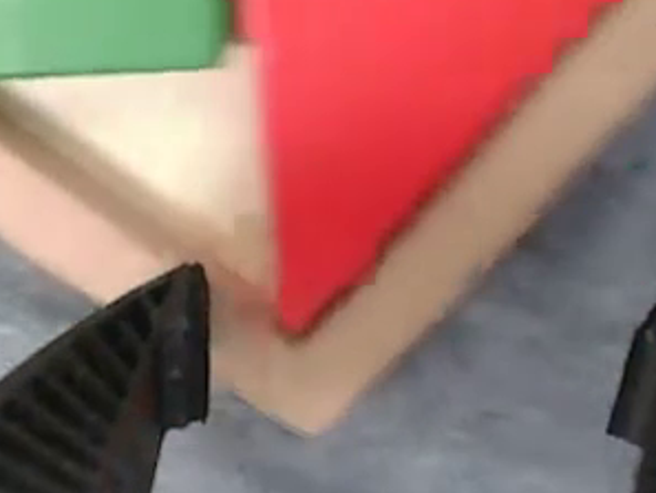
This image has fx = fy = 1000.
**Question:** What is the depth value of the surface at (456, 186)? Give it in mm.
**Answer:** ~115 millimetres

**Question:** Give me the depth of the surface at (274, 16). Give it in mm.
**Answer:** ~105 millimetres

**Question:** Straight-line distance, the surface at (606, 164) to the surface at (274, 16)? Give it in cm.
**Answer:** ~4.4 centimetres

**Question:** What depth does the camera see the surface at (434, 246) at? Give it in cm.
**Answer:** ~11.8 centimetres

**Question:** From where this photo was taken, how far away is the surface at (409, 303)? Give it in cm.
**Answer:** ~12.1 centimetres

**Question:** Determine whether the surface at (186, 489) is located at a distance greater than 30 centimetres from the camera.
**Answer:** no

